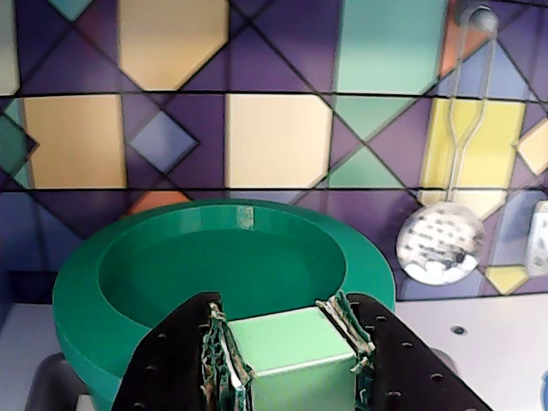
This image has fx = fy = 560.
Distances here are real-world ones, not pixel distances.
Between the spot at pixel x=124, y=138 and the spot at pixel x=70, y=164, what's the distance?
around 35mm
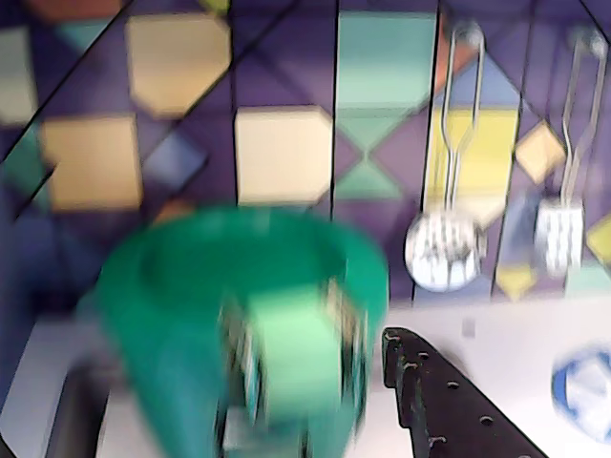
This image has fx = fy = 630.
Between the spot at pixel x=552, y=144 and the spot at pixel x=262, y=64, what's the distance?
around 190mm
